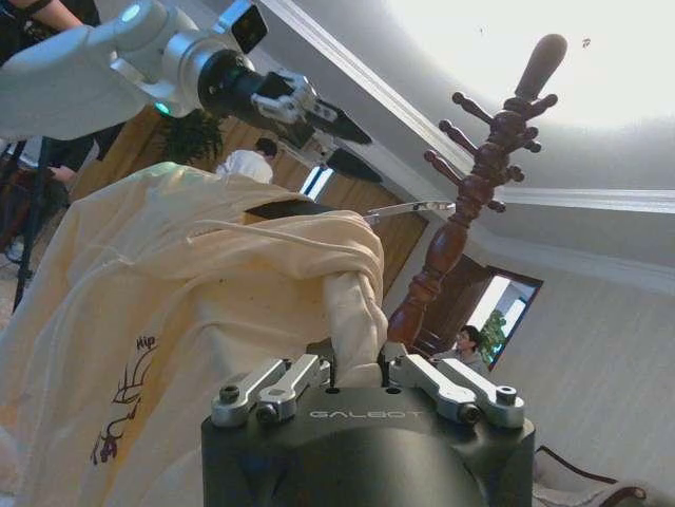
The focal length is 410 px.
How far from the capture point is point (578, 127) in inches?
104.38

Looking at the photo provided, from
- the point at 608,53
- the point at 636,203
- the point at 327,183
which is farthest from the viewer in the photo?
the point at 327,183

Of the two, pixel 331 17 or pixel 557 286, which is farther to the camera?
pixel 557 286

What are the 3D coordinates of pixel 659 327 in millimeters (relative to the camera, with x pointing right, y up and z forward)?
(2698, -586, 3355)

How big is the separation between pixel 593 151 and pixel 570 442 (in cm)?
240.8

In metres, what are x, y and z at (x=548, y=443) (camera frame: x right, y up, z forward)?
(1.924, -1.651, 3.616)

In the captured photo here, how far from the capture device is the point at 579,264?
4277mm

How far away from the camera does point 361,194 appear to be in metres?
5.28

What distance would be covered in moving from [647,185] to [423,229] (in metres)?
2.89

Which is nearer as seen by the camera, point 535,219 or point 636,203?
point 636,203

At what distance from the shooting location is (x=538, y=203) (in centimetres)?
373.5

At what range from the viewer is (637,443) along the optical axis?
3.09 m

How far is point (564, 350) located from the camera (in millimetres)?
3943

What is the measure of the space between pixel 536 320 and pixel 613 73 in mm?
2906

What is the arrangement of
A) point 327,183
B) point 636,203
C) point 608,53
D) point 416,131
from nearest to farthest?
point 608,53 < point 636,203 < point 416,131 < point 327,183

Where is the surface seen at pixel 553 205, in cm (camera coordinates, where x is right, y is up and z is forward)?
(194.1, 44.9, 359.2)

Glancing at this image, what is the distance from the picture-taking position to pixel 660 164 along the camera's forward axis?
2.55 metres

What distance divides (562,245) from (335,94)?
2830mm

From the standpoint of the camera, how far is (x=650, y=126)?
2.30m

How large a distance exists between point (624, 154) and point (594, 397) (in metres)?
2.08

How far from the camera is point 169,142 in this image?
4.19 metres

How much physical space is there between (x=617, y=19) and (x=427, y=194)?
9.833 ft
